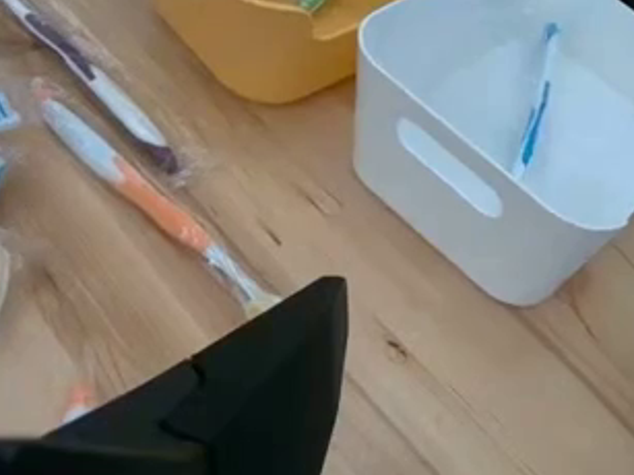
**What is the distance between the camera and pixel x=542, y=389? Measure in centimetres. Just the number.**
28.5

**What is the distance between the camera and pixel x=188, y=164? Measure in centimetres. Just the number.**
33.1

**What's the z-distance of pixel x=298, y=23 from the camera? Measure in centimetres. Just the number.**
29.2

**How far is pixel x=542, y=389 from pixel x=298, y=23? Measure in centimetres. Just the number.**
19.1

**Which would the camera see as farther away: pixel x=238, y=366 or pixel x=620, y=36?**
pixel x=620, y=36

